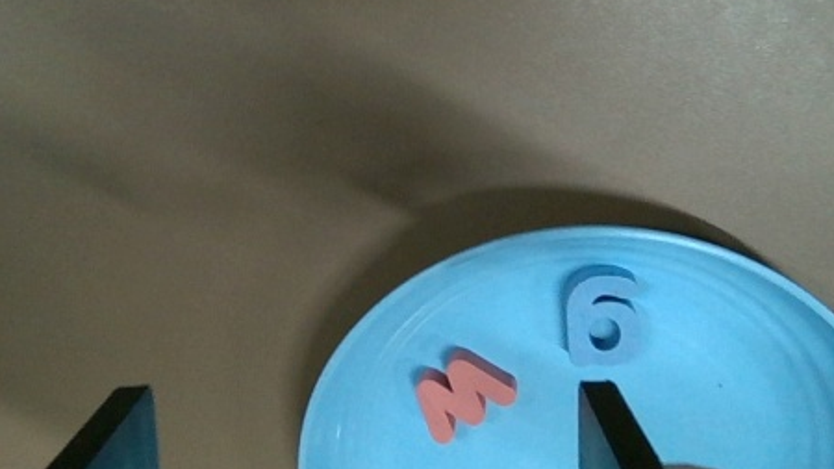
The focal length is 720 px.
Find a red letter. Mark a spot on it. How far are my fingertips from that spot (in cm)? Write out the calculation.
Where the fingertips would meet: at (368, 392), depth ≈ 16.4 cm
Red letter: at (466, 392), depth ≈ 24.5 cm
Forward = object depth - fingertip depth = 24.5 - 16.4 = 8.1 cm
Right of the fingertips ≈ 2.8 cm
Down from the fingertips ≈ 3.0 cm
Total distance = √(forward² + right² + down²) = √(8.1² + 2.8² + 3.0²) = 9.1 cm
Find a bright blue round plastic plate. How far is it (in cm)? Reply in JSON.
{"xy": [783, 427], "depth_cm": 24.0}
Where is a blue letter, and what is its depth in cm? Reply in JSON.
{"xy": [601, 316], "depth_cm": 23.1}
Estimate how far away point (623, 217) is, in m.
0.232
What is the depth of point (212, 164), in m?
0.244
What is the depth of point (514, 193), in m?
0.235
